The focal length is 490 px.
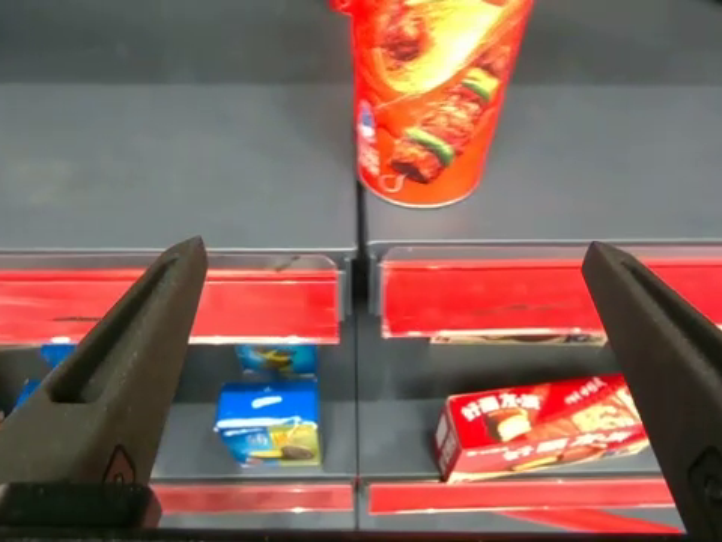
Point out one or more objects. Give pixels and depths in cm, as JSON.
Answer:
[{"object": "red can", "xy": [433, 98], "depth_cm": 21.1}]

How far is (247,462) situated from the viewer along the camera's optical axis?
0.566 metres

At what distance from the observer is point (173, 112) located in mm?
299

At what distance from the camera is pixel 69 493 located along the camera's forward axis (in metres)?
0.061

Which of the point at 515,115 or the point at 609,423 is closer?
the point at 515,115

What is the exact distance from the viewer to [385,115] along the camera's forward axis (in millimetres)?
224

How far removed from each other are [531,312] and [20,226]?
262mm

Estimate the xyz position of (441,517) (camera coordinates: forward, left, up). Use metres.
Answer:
(0.595, -0.098, -0.300)

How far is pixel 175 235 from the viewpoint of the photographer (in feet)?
0.793

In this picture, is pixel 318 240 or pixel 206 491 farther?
pixel 206 491

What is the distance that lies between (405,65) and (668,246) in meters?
0.159

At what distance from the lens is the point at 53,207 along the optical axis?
0.252m

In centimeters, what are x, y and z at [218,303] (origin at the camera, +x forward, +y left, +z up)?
(24.7, 7.1, -1.6)

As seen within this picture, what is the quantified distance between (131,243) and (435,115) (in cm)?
15.7

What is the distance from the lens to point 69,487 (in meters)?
0.061

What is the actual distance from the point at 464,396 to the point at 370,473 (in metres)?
0.157

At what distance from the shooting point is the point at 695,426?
3.17 inches

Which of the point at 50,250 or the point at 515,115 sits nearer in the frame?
the point at 50,250
